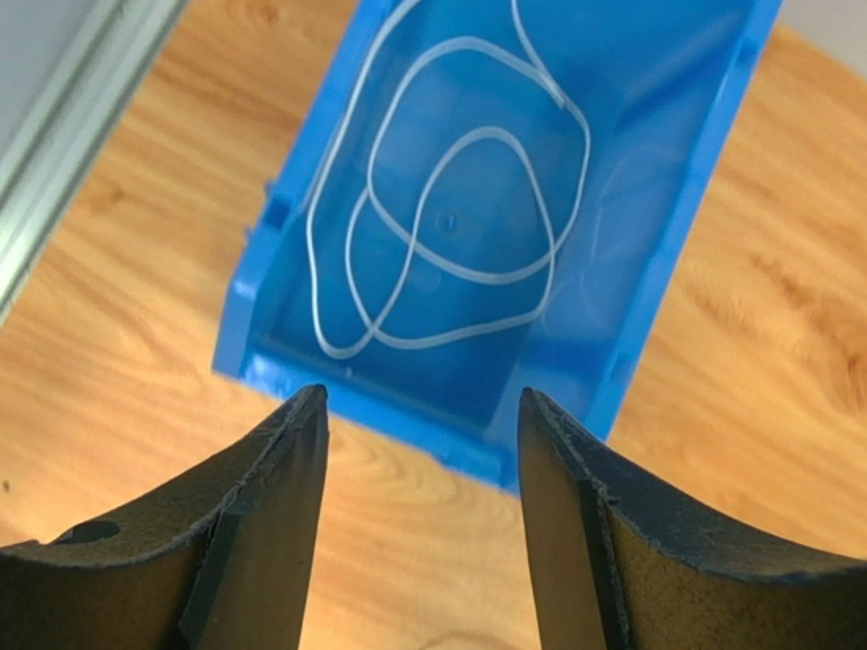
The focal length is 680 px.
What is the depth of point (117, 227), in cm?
34.0
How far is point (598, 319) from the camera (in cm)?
28.9
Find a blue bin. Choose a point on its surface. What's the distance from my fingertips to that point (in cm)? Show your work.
Where the fingertips would meet: at (421, 404), depth ≈ 14.9 cm
Blue bin: at (544, 62), depth ≈ 36.9 cm
Forward = object depth − fingertip depth = 36.9 − 14.9 = 22.0 cm
Right of the fingertips ≈ 6.5 cm
Down from the fingertips ≈ -15.9 cm
Straight-line distance = √(forward² + right² + down²) = √(22.0² + 6.5² + (-15.9)²) = 27.9 cm
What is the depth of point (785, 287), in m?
0.395
